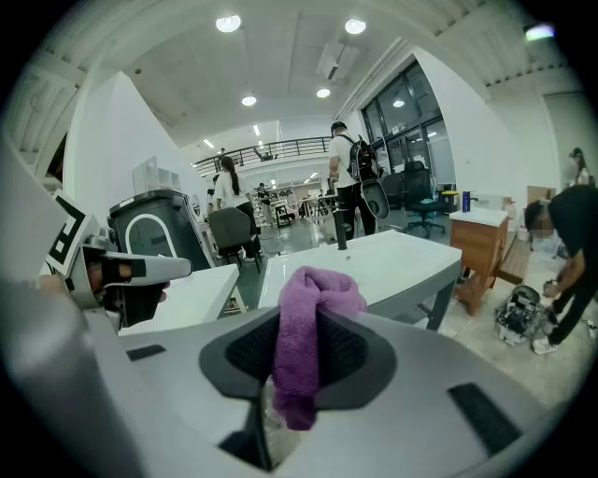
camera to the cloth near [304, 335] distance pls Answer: 0.3ft
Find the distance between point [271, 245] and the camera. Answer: 8.2ft
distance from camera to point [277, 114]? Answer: 13.8ft
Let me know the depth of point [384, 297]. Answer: 0.9ft
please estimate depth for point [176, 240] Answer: 2.4ft
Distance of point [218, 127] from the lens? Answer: 12.9ft
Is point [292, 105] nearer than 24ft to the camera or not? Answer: yes
